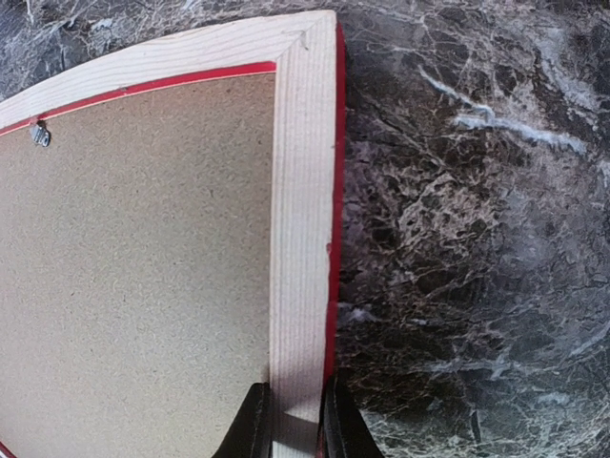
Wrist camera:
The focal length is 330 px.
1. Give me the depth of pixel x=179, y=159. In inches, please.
Approx. 3.9 in
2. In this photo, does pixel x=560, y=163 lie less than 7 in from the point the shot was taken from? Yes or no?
Yes
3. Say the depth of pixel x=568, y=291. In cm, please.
Approx. 8.0 cm
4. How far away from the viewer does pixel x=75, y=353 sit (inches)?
Approx. 4.8 in
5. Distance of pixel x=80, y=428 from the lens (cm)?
Approx. 13.2 cm
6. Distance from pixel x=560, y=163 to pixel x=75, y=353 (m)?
Approx. 0.208 m
